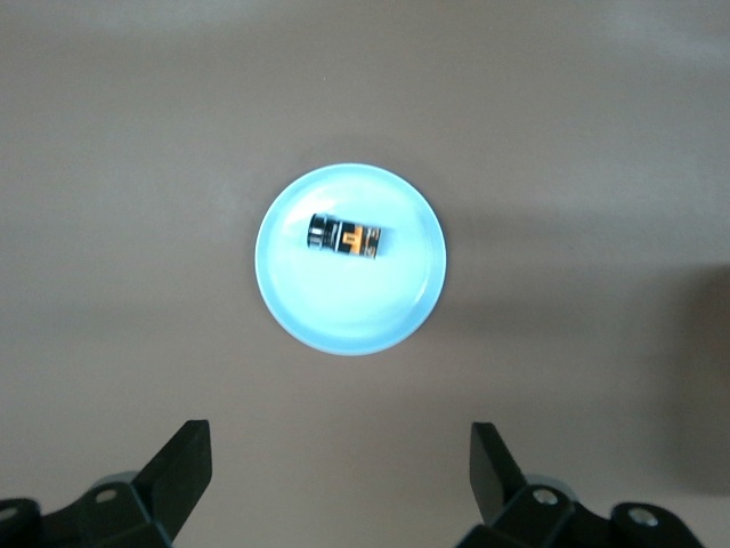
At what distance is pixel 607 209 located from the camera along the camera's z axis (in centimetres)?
44.0

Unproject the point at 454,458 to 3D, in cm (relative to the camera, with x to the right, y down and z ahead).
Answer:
(9.3, 19.5, 47.9)

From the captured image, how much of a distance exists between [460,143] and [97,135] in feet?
1.17

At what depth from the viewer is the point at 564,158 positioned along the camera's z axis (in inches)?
17.05

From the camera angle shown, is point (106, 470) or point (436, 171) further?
point (106, 470)

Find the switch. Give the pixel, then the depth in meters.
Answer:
(343, 236), 0.409 meters

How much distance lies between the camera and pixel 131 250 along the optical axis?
44.8 centimetres

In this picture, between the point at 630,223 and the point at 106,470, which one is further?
the point at 106,470

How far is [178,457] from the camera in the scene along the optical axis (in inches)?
4.93

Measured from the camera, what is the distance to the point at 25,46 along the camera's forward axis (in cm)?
42.1

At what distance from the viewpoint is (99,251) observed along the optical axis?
448 millimetres

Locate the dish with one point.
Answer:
(399,309)

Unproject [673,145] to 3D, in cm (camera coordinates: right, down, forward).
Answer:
(30.0, -13.1, 43.1)

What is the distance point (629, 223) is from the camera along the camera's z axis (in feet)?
1.45

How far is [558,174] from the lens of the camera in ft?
1.43

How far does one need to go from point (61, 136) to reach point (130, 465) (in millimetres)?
352

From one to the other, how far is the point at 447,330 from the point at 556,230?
0.488 ft

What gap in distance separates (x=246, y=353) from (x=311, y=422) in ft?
0.34
